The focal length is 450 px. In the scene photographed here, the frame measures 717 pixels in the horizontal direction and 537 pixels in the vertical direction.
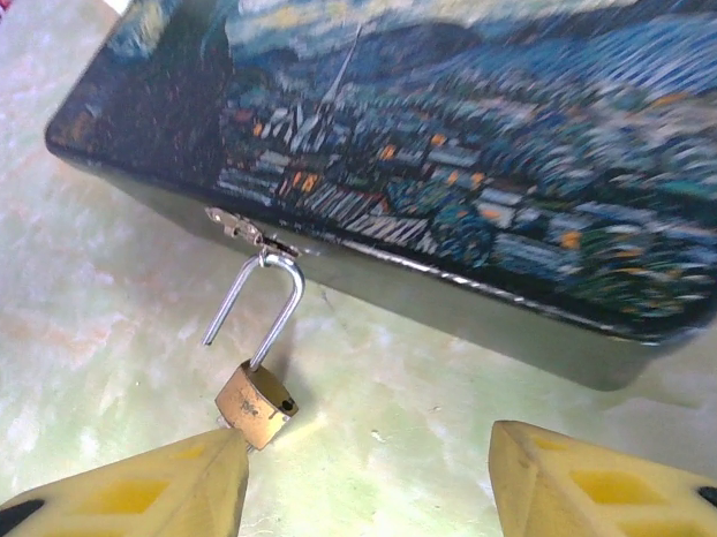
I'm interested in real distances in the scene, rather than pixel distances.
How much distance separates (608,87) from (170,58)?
0.520ft

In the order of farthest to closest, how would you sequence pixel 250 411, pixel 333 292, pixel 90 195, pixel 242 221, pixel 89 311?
pixel 90 195, pixel 89 311, pixel 333 292, pixel 250 411, pixel 242 221

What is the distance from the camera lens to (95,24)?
41.6 cm

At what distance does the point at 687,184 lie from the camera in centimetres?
8.5

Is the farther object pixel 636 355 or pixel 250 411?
pixel 250 411

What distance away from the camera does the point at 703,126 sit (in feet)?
0.289

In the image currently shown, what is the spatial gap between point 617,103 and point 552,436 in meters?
0.072

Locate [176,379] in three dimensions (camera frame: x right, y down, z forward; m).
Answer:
(-0.092, 0.056, 0.226)

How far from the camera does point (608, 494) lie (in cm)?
7.2

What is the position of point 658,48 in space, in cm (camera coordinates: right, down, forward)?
(6.6, -4.8, 9.8)

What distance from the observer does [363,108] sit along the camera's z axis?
0.413 ft

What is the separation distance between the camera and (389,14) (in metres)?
0.136

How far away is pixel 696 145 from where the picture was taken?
3.44 inches

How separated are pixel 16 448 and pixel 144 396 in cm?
9.4

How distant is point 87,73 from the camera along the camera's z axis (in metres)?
0.200

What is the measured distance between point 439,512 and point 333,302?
95mm

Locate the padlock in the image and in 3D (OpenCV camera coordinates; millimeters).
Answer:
(255, 403), at (-41, 54, 179)
